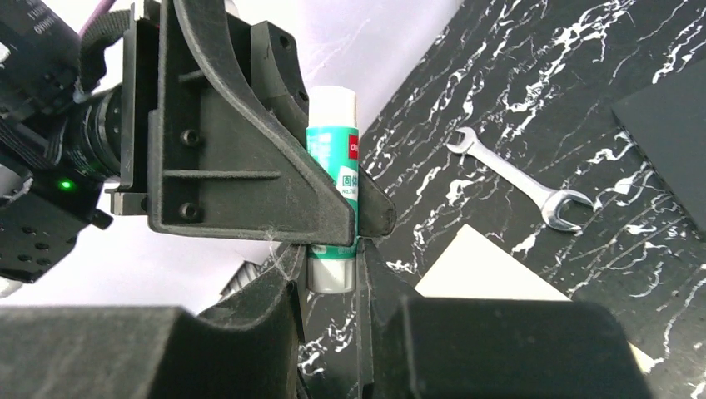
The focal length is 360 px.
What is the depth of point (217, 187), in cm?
14.4
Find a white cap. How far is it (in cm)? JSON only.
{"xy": [331, 99], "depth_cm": 12.8}
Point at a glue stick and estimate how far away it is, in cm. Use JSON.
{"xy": [331, 132], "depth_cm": 12.7}
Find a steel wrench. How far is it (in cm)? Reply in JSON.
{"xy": [550, 199], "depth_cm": 39.7}
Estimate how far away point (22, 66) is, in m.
0.163
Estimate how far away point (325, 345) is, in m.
0.531
